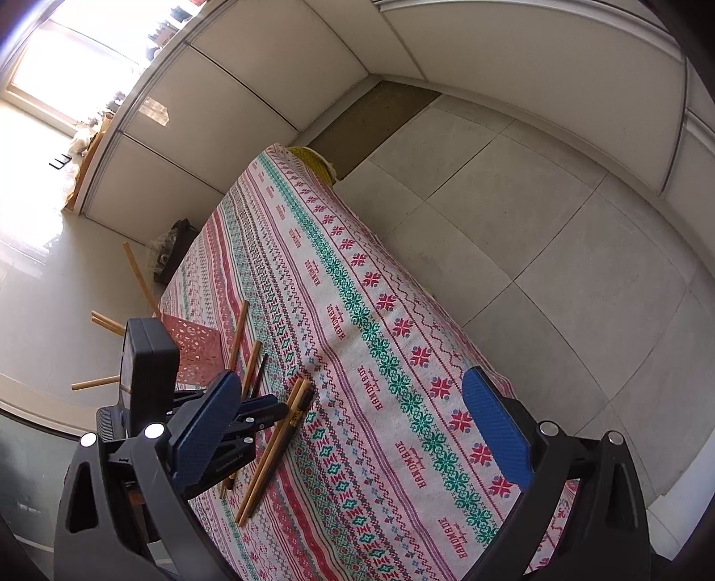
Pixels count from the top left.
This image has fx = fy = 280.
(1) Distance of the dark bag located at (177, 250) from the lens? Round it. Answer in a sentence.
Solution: It's 33 inches away.
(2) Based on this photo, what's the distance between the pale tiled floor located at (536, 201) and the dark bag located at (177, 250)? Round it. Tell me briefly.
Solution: Around 43 inches.
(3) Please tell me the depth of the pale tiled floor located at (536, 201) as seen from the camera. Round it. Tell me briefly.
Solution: 18 inches from the camera.
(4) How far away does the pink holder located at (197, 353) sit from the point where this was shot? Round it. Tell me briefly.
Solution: Approximately 13 inches.
